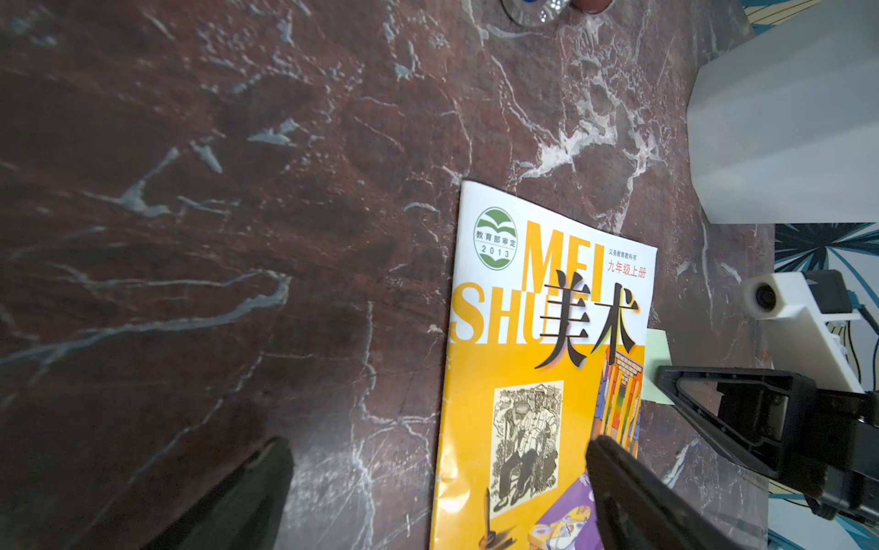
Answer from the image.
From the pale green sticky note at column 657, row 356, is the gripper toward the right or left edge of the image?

left

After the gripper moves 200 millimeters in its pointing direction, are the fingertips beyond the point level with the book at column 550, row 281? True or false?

true

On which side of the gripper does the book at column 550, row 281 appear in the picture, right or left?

right

